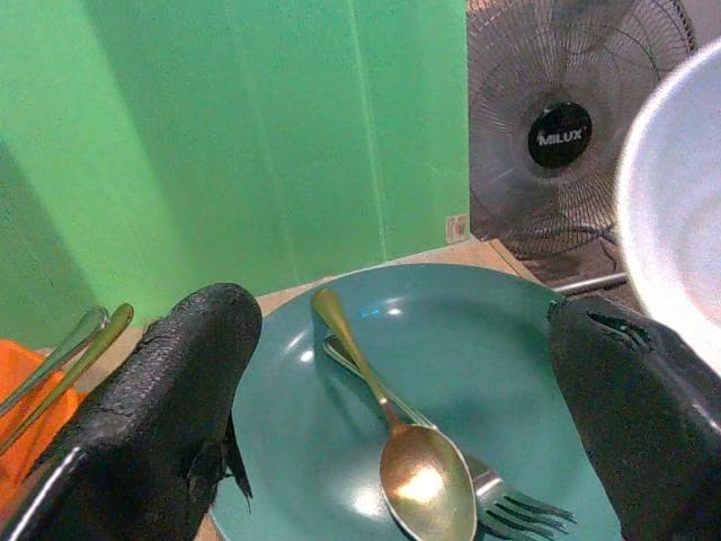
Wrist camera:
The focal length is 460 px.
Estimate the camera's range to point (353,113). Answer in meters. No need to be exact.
About 0.34 m from the camera.
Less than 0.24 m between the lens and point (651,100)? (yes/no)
yes
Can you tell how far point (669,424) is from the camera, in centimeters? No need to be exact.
About 6 cm from the camera.
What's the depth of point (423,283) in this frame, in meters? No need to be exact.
I'd say 0.32 m.
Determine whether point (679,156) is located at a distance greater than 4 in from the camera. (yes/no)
yes
